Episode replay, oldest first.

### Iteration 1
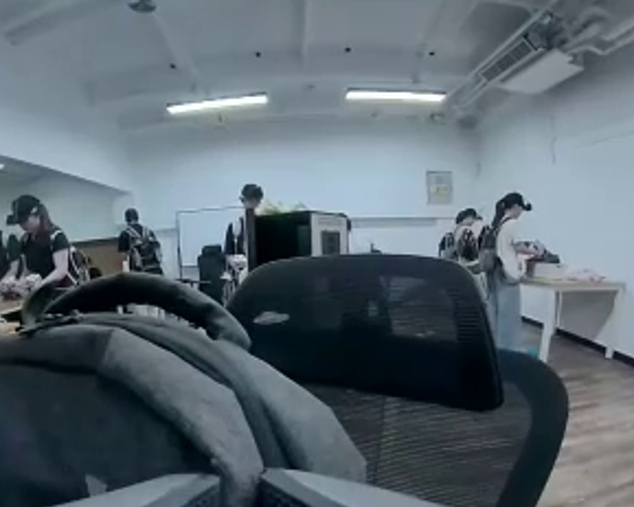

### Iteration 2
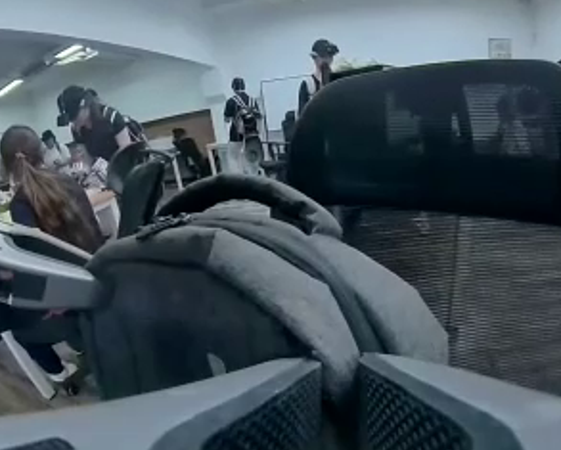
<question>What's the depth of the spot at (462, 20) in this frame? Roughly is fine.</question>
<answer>3.7 meters</answer>
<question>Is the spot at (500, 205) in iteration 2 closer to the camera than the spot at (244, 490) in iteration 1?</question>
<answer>no</answer>
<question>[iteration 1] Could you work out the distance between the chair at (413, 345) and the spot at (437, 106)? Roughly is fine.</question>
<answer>5.8 meters</answer>
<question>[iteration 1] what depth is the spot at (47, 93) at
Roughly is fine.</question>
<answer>3.1 meters</answer>
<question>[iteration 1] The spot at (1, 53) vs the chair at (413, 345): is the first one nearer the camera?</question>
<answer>no</answer>
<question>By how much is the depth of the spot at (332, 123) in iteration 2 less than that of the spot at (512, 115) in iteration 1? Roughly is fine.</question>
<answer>4.2 meters</answer>
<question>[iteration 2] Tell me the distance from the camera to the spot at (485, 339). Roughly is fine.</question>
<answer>0.3 meters</answer>
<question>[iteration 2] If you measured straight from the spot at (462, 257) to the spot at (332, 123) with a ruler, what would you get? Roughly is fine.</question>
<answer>0.2 meters</answer>
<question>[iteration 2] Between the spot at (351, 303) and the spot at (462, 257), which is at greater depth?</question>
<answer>the spot at (462, 257)</answer>
